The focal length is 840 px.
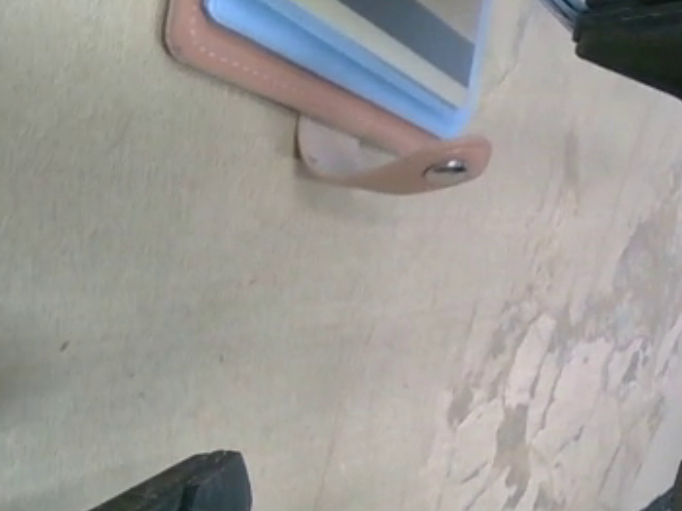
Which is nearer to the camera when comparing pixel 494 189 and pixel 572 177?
pixel 494 189

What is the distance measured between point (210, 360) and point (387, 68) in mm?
88

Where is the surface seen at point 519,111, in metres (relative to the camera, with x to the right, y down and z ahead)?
(0.063, -0.050, 0.294)

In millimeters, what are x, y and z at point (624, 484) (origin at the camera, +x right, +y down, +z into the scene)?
(158, 128, 443)

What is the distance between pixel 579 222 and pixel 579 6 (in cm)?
16.1

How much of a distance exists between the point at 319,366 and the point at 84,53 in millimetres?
99

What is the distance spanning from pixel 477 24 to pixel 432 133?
43mm

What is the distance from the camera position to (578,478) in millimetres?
386

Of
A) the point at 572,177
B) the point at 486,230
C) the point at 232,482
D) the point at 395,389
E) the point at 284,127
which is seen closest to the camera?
the point at 232,482

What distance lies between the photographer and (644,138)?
0.385 meters

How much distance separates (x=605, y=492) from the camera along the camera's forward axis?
418 mm

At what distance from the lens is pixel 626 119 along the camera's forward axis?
0.368 meters

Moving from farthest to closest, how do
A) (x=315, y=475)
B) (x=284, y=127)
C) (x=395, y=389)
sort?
1. (x=395, y=389)
2. (x=315, y=475)
3. (x=284, y=127)

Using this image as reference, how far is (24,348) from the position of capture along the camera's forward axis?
0.168 metres

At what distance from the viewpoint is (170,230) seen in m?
0.189

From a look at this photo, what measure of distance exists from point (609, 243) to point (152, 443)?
249mm

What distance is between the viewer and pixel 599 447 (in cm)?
40.1

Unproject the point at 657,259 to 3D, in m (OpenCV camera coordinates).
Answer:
(0.168, 0.001, 0.427)

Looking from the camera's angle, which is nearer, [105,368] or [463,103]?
[105,368]

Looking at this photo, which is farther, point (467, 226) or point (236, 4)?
point (467, 226)

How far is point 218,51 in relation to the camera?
0.189 meters

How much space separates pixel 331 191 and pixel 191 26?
0.058 m

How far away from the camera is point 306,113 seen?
0.700 ft
